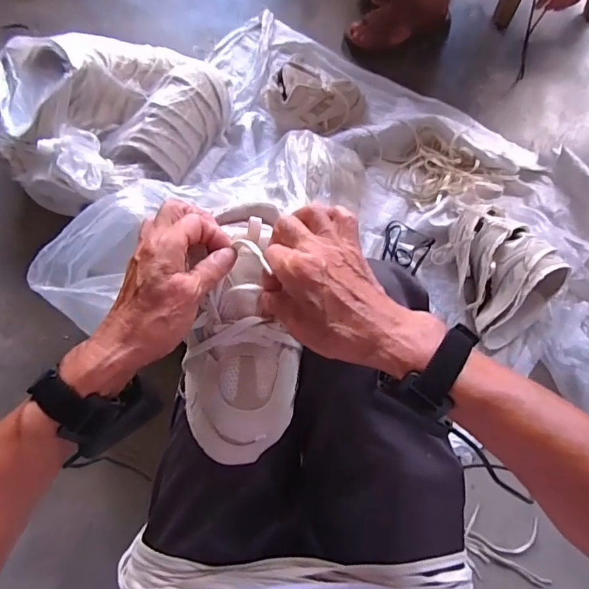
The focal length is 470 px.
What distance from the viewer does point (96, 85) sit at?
0.934 meters

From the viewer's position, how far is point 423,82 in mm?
1200

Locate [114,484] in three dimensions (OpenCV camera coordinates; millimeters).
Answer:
(-334, 352, 866)

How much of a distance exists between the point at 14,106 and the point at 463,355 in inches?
39.03

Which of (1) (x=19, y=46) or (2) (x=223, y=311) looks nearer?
(2) (x=223, y=311)

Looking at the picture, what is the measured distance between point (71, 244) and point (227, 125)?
1.592 feet

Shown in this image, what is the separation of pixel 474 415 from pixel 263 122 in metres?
0.958

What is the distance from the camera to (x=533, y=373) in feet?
3.183

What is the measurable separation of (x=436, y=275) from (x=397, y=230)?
12.8 centimetres

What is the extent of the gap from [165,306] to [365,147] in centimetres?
85.9

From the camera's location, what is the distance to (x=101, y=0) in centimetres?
122.3

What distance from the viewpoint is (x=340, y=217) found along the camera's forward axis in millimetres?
394

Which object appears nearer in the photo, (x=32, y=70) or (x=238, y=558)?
(x=238, y=558)

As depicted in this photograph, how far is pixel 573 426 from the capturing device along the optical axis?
0.921 ft

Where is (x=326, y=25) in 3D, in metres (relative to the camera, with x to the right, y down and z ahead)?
(0.081, -0.683, 1.186)

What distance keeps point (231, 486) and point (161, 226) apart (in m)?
0.239

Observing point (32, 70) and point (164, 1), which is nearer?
point (32, 70)

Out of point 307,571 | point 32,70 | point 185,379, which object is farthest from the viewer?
point 32,70

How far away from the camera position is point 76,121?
3.124 feet

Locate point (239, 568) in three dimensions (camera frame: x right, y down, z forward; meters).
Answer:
(-0.048, 0.237, 0.404)

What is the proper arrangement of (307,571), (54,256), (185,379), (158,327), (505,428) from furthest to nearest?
(54,256)
(185,379)
(307,571)
(158,327)
(505,428)

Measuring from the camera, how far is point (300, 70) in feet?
3.398

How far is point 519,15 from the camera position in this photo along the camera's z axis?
119.7 cm
